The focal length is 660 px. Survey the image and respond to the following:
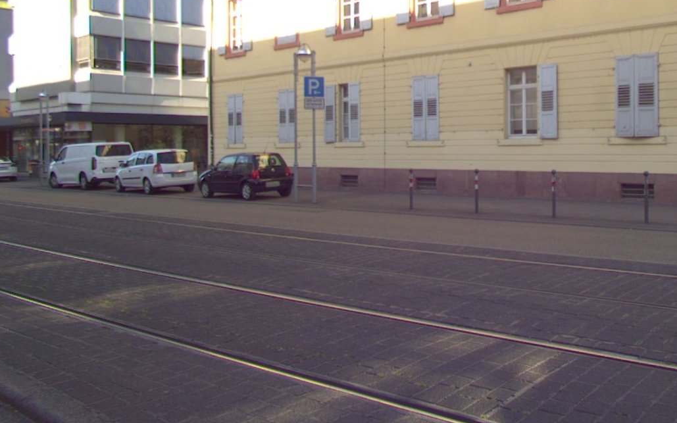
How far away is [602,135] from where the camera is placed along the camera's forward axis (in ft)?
53.3

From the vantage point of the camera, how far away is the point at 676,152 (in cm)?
1486

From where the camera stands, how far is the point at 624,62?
50.9 ft

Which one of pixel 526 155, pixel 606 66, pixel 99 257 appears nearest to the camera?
pixel 99 257

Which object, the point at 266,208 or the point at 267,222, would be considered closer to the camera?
the point at 267,222

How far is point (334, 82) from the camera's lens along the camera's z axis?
77.6 ft

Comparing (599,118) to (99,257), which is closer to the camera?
(99,257)

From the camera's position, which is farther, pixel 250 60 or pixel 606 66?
pixel 250 60

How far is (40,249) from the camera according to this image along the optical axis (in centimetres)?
1080

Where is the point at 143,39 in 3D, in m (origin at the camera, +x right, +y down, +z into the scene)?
(-11.62, -10.12, 40.76)

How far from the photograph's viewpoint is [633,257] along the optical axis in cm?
850

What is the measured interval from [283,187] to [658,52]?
11.8 metres

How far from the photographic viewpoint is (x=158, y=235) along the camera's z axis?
39.3 ft

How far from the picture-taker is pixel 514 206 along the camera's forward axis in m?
16.2

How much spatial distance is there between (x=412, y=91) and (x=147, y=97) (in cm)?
2475

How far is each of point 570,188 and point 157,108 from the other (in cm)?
3063

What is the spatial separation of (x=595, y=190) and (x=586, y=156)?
0.89 metres

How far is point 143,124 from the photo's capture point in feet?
130

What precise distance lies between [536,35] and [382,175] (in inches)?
283

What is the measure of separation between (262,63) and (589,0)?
1427 centimetres

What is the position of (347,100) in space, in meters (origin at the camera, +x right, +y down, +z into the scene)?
(0.32, -3.86, 23.53)

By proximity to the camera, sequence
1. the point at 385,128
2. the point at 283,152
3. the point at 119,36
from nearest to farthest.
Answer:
the point at 385,128, the point at 283,152, the point at 119,36

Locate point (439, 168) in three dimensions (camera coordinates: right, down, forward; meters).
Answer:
(3.18, -1.30, 20.36)
